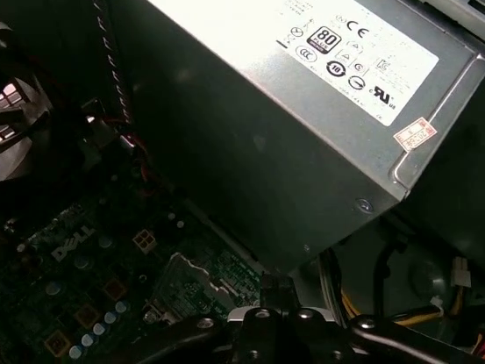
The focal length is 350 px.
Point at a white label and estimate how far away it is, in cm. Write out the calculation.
Position in the image: (371, 61)
Edge pixels: (283, 2), (414, 93)
Size in pixels = √((414 - 283)² + (93 - 2)²) = 160 px
Actual size ≈ 5.7 cm
Distance = focal length × actual size / size in pixels = 350 × 5.7 / 160 = 12.5 cm
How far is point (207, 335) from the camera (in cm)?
10.0
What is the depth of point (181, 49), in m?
0.122
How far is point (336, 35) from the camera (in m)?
0.123
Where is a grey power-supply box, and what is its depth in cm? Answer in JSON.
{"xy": [301, 89], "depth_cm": 10.9}
